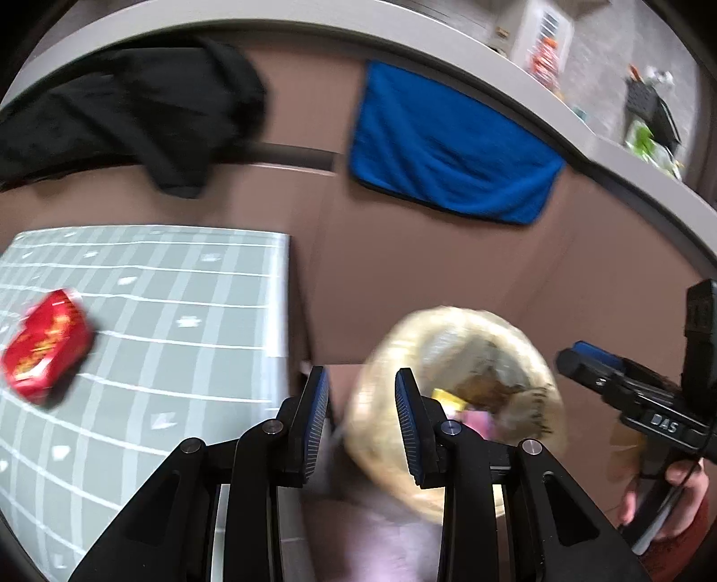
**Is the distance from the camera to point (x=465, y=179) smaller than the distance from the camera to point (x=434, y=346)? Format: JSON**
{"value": false}

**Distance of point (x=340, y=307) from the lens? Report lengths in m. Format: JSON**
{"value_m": 0.481}

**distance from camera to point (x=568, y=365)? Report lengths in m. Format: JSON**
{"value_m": 0.144}

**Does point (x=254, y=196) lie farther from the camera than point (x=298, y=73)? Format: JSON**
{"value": true}

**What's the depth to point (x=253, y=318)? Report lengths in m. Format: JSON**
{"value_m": 0.243}

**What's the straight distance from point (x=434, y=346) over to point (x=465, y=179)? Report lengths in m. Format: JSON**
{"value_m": 0.240}

